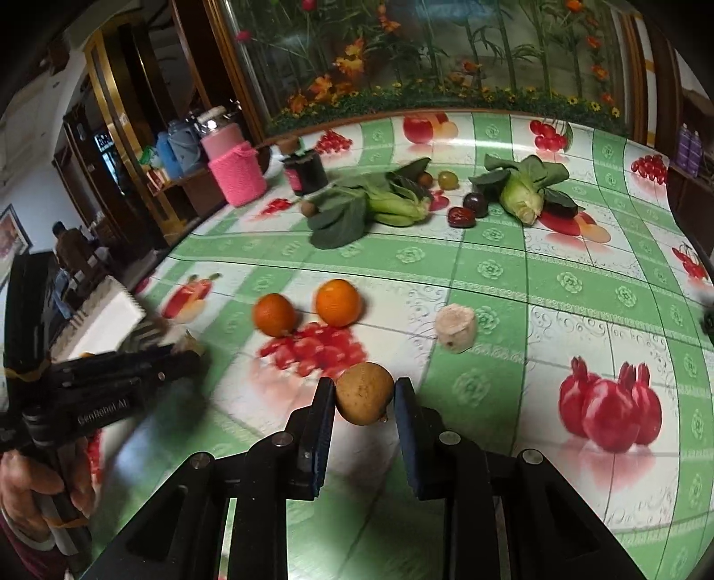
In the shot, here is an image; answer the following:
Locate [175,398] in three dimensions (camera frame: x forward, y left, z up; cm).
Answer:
(18.2, 15.1, -6.7)

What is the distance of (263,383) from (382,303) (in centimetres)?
10.0

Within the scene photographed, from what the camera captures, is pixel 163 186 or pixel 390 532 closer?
pixel 390 532

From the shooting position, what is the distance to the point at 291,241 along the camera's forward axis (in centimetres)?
28.7

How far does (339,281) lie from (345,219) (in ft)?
0.336

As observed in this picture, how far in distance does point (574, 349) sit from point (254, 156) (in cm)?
50.4

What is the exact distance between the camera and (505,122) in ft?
0.953

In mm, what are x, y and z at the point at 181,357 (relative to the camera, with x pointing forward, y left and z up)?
(169, 129, -29)

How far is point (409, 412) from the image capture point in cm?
9.2

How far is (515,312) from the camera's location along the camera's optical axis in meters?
0.165

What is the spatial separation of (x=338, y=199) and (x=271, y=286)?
0.121 m

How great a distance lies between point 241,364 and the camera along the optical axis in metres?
0.190

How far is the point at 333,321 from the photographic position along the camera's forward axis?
0.592ft

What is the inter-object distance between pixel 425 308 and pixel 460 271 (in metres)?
0.046

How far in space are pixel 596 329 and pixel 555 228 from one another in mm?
127

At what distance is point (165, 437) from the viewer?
158 millimetres

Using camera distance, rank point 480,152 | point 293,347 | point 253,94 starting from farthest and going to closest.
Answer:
point 253,94 > point 480,152 > point 293,347

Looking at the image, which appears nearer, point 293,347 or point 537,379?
point 537,379

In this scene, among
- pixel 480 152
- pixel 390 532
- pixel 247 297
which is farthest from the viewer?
pixel 480 152

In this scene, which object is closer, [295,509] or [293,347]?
[295,509]

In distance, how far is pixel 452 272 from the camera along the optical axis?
201mm

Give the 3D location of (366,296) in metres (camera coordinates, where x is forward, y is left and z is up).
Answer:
(0.205, -0.005, 0.015)

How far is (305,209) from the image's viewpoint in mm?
307
